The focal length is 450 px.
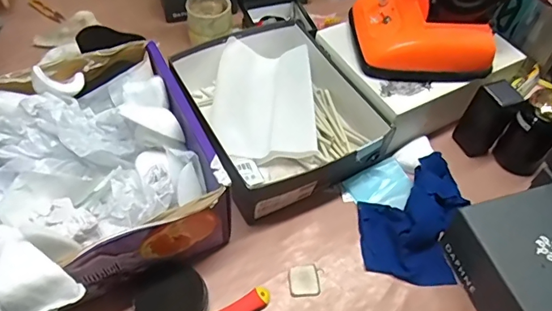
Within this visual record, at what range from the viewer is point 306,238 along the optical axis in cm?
67.1

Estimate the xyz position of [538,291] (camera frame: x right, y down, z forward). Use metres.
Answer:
(0.314, 0.162, 0.540)

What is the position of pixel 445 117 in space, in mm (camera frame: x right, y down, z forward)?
(286, -64, 763)

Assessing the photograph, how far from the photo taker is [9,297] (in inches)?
17.97

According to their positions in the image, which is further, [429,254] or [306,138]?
[306,138]

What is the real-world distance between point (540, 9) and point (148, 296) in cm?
79.0

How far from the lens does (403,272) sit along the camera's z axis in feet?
2.12

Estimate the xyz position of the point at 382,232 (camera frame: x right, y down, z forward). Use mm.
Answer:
(159, 114, 672)

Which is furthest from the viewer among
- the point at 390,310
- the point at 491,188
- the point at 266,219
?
the point at 491,188

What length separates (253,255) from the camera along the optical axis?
0.65 metres

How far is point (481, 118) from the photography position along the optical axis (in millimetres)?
745

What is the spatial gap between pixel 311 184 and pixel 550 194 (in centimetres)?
32.6

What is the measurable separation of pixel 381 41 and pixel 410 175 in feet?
0.72

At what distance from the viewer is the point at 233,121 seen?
0.77 metres

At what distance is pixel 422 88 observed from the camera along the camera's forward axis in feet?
2.33

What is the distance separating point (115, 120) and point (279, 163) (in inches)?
10.21

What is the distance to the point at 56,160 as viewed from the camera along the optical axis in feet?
2.04

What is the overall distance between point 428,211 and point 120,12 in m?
0.74

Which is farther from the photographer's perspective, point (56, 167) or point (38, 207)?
point (56, 167)

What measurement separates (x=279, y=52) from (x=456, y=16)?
1.015 ft

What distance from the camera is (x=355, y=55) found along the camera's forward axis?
73.7cm

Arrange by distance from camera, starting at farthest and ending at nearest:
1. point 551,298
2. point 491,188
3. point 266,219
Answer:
point 491,188, point 266,219, point 551,298
